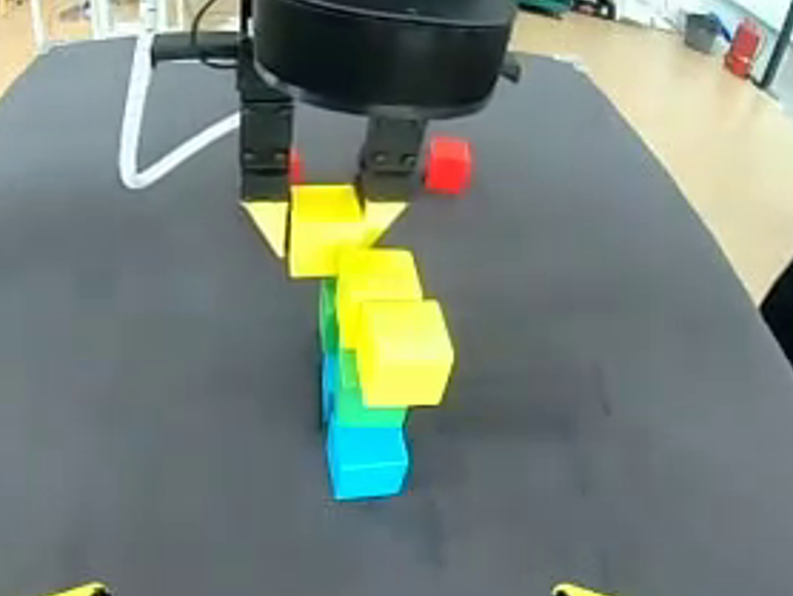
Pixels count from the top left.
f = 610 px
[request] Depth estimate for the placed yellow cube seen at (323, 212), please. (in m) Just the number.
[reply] 0.255
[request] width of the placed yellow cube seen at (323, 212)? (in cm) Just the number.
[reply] 3.6
